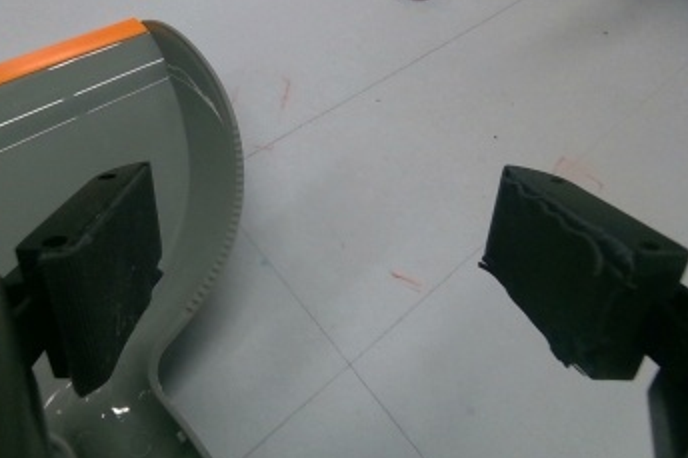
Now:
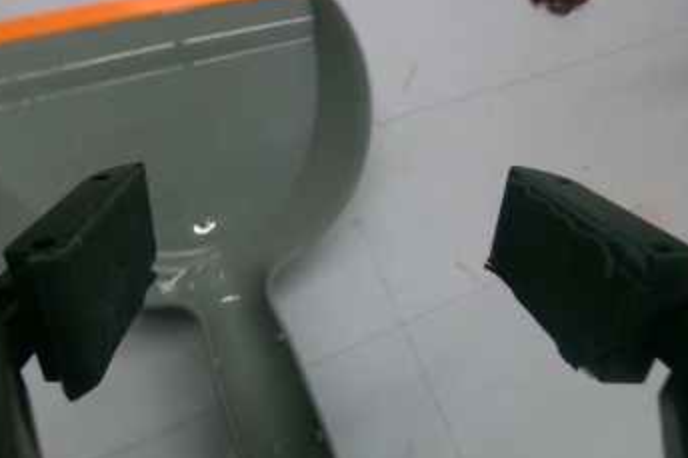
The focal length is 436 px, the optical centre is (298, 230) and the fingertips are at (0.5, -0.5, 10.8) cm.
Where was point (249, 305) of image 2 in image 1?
[140, 410]
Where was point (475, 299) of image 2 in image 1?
[423, 309]
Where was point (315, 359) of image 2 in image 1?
[254, 441]
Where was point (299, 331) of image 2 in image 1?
[223, 414]
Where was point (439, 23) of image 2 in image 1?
[301, 32]
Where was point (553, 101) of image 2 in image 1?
[441, 79]
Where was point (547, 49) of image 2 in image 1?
[419, 32]
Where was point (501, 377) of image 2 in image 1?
[480, 392]
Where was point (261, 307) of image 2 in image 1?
[154, 407]
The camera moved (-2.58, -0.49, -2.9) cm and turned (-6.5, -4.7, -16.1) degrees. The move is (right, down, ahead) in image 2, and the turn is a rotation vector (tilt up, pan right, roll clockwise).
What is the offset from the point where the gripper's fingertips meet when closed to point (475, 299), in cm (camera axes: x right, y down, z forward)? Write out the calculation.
Match in image 1: (423, 309)
Lens distortion: small
With the camera's turn undone = (423, 309) rotated by (6.5, 4.7, 16.1) degrees = (439, 297)
Disparity in x = 439 − 475 = -36 px
Pixels from centre = 439 − 298 = 141 px
Depth = (focal length × move right − pixels from centre × move ahead) / disparity = (436 × (-2.58) − 141 × (-2.9)) / (-36) = (-1124.88 − (-408.9)) / (-36) = -715.98 / (-36) = 19.9 cm
Right of the camera = (x − centre x) × depth / focal length = (475 − 298) × 19.9 / 436 = 8.1 cm
Down from the camera = (y − centre y) × depth / focal length = (299 − 230) × 19.9 / 436 = 3.1 cm
Offset = (right, down, depth) − fingertips = (8.1, 3.1, 19.9) − (0.5, -0.5, 10.8) = (7.6, 3.6, 9.1) cm
Would closing now pinch that exact spot? no
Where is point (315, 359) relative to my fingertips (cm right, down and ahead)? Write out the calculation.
Match in image 1: (254, 441)
Lens distortion: small
With the camera's turn undone = (254, 441) rotated by (6.5, 4.7, 16.1) degrees = (244, 368)
Disparity in x = 244 − 315 = -71 px
Pixels from centre = 244 − 298 = -54 px
Depth = (focal length × move right − pixels from centre × move ahead) / disparity = (436 × (-2.58) − (-54) × (-2.9)) / (-71) = (-1124.88 − 156.6) / (-71) = -1281.48 / (-71) = 18.0 cm
Right of the camera = (x − centre x) × depth / focal length = (315 − 298) × 18.0 / 436 = 0.7 cm
Down from the camera = (y − centre y) × depth / focal length = (359 − 230) × 18.0 / 436 = 5.3 cm
Offset = (right, down, depth) − fingertips = (0.7, 5.3, 18.0) − (0.5, -0.5, 10.8) = (0.2, 5.8, 7.2) cm
Would closing now pinch that exact spot? no
